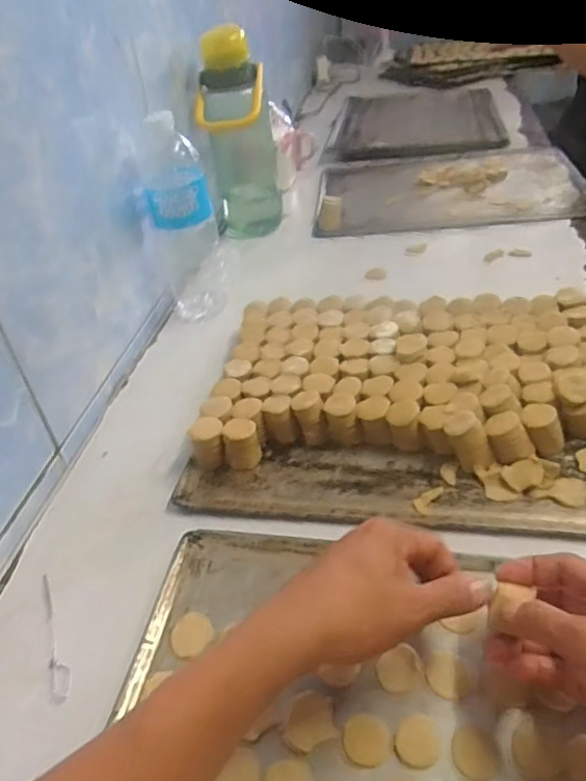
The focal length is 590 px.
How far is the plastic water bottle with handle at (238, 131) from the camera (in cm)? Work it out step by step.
Edge pixels: (219, 25), (253, 237)
Actual size ≈ 34.8 cm
Size in pixels = √((253 - 219)² + (237 - 25)²) = 215 px
Depth = focal length · actual size / size in pixels = 590 · 34.8 / 215 = 95.5 cm
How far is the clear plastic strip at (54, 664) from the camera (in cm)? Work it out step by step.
Edge pixels: (46, 574), (56, 704)
Actual size ≈ 10.0 cm
Size in pixels = √((56 - 46)² + (704 - 574)²) = 130 px
Depth = focal length · actual size / size in pixels = 590 · 10.0 / 130 = 45.4 cm
